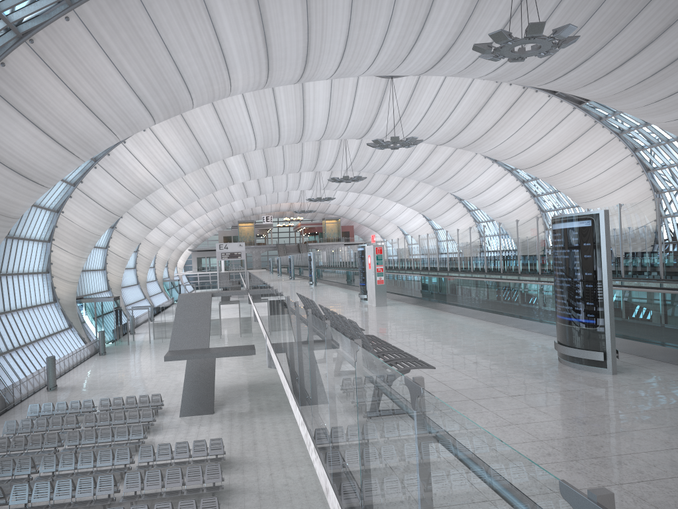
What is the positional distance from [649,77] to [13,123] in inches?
1248

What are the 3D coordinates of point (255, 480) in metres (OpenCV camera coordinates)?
(-2.46, 6.69, 17.38)

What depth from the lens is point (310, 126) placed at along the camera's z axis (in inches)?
1833

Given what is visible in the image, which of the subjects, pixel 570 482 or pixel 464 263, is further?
pixel 464 263

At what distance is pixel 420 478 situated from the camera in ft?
6.19

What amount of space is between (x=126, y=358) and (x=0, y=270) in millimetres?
11360

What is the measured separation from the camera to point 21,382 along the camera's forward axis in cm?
3018

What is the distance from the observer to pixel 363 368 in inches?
105

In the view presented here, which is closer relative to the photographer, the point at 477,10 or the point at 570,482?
the point at 570,482

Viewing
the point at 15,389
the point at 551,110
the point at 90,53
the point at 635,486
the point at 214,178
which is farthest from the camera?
the point at 214,178

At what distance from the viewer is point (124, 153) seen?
135ft

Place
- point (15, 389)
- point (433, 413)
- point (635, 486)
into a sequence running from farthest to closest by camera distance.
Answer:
point (15, 389) > point (635, 486) > point (433, 413)

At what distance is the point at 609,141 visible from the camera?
4728cm

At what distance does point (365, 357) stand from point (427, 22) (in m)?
28.1

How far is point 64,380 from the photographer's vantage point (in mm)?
34965

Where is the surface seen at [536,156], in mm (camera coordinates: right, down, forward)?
(17033, -8474, 50604)

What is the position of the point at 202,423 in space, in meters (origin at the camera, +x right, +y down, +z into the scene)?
(-5.59, 6.89, 23.99)

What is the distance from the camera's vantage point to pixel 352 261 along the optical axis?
34738 millimetres

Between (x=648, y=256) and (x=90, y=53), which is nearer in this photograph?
(x=648, y=256)

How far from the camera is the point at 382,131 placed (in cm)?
4945

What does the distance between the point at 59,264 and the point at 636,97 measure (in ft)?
133

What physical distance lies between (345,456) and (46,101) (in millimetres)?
25381

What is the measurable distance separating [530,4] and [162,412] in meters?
25.1
